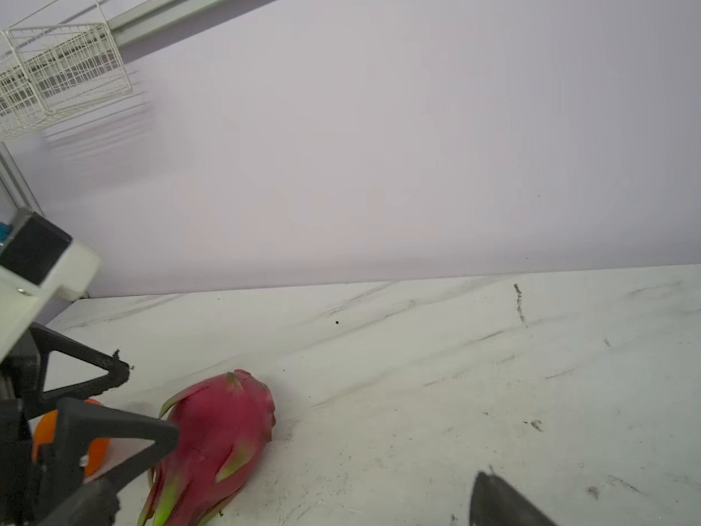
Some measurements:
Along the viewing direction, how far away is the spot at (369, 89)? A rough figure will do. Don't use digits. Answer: Nineteen inches
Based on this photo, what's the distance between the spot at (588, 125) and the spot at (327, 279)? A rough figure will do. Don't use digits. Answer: Fourteen inches
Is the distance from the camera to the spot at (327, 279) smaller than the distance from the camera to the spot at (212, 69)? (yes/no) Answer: No
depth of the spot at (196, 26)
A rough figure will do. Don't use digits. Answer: Nineteen inches
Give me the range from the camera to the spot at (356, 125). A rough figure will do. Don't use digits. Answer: Twenty inches
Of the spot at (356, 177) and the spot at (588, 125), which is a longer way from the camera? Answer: The spot at (356, 177)
